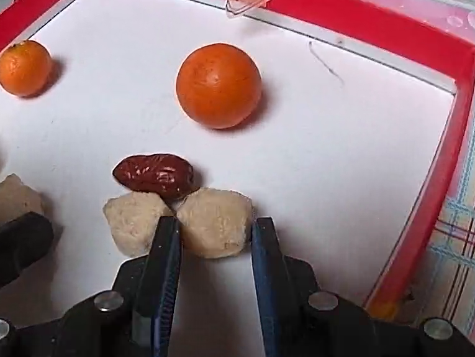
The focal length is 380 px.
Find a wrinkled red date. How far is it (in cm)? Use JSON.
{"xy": [166, 175], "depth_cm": 13.4}
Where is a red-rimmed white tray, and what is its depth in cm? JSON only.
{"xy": [349, 153], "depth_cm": 14.3}
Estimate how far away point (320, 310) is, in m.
0.07
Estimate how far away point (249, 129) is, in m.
0.16
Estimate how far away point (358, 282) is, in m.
0.11
